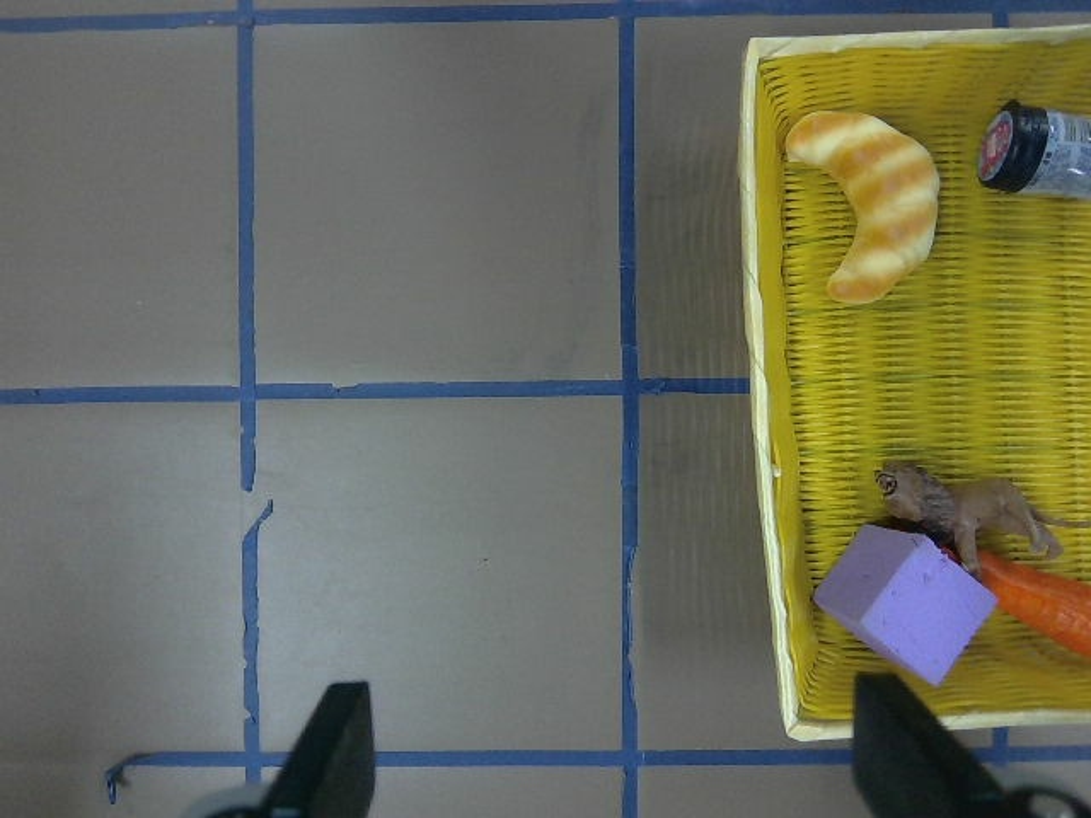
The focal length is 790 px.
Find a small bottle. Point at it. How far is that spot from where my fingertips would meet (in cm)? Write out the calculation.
Where the fingertips would meet: pixel (607, 696), depth ≈ 16.0 cm
Small bottle: pixel (1035, 149), depth ≈ 43.9 cm
Ahead = object depth − fingertip depth = 43.9 − 16.0 = 27.9 cm
Right of the fingertips ≈ 26.0 cm
Down from the fingertips ≈ -20.4 cm
Straight-line distance = √(ahead² + right² + down²) = √(27.9² + 26.0² + (-20.4)²) = 43.3 cm
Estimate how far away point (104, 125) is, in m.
0.50
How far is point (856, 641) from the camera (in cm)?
47.8
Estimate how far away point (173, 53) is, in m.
0.50
